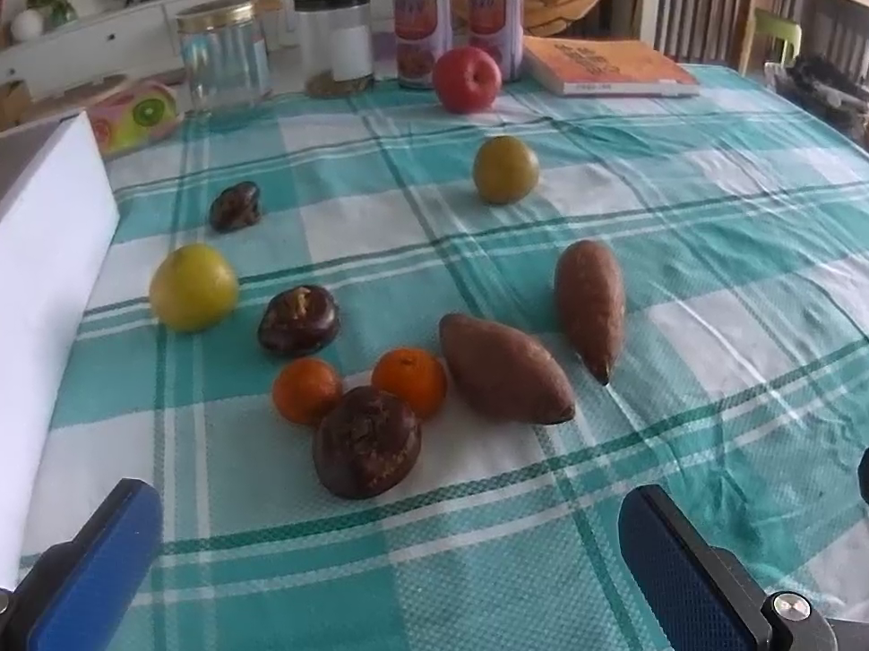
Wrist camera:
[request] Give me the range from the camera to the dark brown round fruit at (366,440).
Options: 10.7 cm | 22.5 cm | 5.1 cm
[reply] 22.5 cm
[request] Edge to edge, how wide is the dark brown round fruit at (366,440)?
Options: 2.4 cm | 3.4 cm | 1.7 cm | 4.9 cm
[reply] 4.9 cm
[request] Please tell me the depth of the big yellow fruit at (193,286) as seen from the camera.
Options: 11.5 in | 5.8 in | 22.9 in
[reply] 11.5 in
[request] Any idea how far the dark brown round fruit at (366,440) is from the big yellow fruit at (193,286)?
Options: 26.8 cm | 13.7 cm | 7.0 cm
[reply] 13.7 cm
